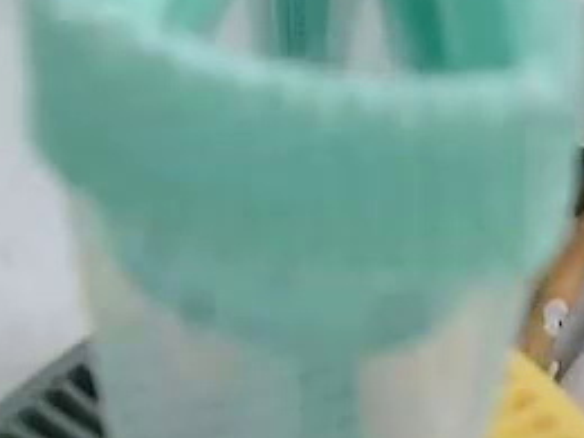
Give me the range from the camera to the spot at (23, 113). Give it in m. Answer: 0.364 m
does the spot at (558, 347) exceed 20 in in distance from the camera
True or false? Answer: False
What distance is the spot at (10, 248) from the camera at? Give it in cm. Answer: 32.0 cm
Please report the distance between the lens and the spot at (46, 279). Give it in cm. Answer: 31.2 cm
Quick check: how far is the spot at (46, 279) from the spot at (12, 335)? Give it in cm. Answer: 2.2 cm
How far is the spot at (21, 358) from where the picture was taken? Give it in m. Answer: 0.292 m
